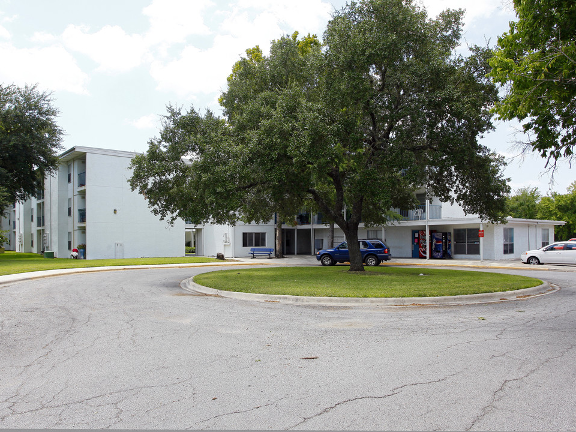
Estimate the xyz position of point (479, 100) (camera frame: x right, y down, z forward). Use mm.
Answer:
(6705, -4056, 14837)

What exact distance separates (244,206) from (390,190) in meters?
6.10

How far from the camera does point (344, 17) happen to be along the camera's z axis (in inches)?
608

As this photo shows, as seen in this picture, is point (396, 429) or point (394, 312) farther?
point (394, 312)

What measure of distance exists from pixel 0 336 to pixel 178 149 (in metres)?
10.5

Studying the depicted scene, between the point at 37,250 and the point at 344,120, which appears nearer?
the point at 344,120

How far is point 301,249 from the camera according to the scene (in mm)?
45105

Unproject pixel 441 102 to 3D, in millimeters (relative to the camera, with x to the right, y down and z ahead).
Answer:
(5204, -3843, 14327)

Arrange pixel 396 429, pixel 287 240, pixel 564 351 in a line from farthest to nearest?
pixel 287 240
pixel 564 351
pixel 396 429

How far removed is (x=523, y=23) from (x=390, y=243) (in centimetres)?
2885

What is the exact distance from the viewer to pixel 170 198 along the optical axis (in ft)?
57.1

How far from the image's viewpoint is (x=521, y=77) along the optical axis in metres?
8.27

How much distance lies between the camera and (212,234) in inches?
1551

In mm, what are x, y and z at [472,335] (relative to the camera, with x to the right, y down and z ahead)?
(3073, 1995, 7041)

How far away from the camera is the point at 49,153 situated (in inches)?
1311

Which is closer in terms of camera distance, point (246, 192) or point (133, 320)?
point (133, 320)

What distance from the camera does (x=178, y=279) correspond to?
17.2 metres

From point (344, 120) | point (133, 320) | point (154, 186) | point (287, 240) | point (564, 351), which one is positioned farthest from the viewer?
point (287, 240)

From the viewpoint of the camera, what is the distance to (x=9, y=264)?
26.3 meters

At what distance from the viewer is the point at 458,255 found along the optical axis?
108ft

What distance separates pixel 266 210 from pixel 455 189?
28.6 ft

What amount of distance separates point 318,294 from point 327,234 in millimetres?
31030

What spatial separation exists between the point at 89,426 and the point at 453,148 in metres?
14.7
